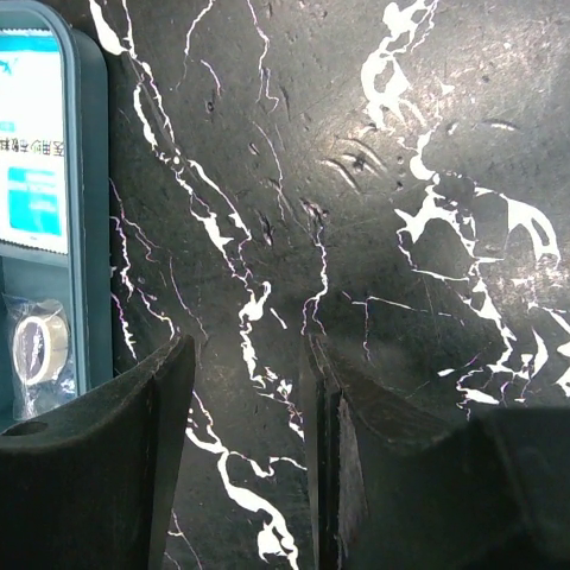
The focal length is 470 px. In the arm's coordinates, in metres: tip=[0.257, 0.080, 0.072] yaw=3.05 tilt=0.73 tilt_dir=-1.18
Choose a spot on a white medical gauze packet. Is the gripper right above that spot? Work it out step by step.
White medical gauze packet: pixel (24, 65)
Going straight down, the gripper lands at: (302, 297)
Error right in the image ≈ -0.136 m
Error up in the image ≈ 0.100 m
Image right, in the arm's axes = (cos(yaw), sin(yaw)) = (cos(3.05), sin(3.05)) = (-0.996, 0.091)
Image up, in the arm's axes = (-sin(yaw), cos(yaw)) = (-0.091, -0.996)
Move = error right × image right + error up × image up = -0.136 × (-0.996, 0.091) + 0.100 × (-0.091, -0.996) = (0.126, -0.112) m
Target = tip + move = (0.257, 0.080) + (0.126, -0.112) = (0.383, -0.032) m
Length of the move = √(0.126² + (-0.112)²) = 0.169 m
Lined up (within 0.02 m)? 0.169 ≥ 0.02, so no
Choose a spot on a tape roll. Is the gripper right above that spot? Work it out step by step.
Tape roll: pixel (39, 341)
Going straight down, the gripper lands at: (302, 297)
Error right in the image ≈ -0.135 m
Error up in the image ≈ -0.035 m
Image right, in the arm's axes = (cos(yaw), sin(yaw)) = (cos(3.05), sin(3.05)) = (-0.996, 0.091)
Image up, in the arm's axes = (-sin(yaw), cos(yaw)) = (-0.091, -0.996)
Move = error right × image right + error up × image up = -0.135 × (-0.996, 0.091) + (-0.035) × (-0.091, -0.996) = (0.138, 0.023) m
Target = tip + move = (0.257, 0.080) + (0.138, 0.023) = (0.395, 0.103) m
Length of the move = √(0.138² + 0.023²) = 0.140 m
Lined up (within 0.02 m)? 0.140 ≥ 0.02, so no
